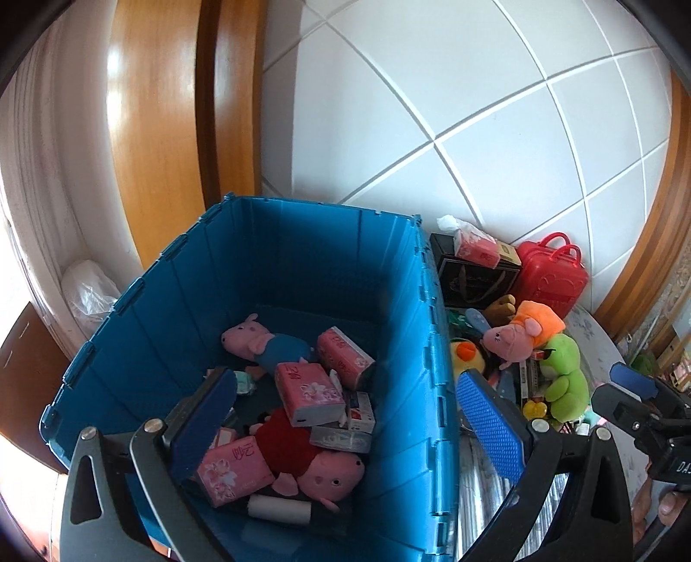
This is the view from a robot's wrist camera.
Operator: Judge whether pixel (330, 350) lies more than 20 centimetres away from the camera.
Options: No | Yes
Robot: Yes
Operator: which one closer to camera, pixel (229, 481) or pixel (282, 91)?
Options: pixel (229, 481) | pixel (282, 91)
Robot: pixel (229, 481)
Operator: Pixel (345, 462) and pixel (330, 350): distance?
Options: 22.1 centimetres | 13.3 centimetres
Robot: 22.1 centimetres
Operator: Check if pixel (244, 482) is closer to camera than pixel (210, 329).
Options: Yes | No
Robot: Yes
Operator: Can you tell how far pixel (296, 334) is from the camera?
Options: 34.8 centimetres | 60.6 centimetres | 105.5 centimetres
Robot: 60.6 centimetres
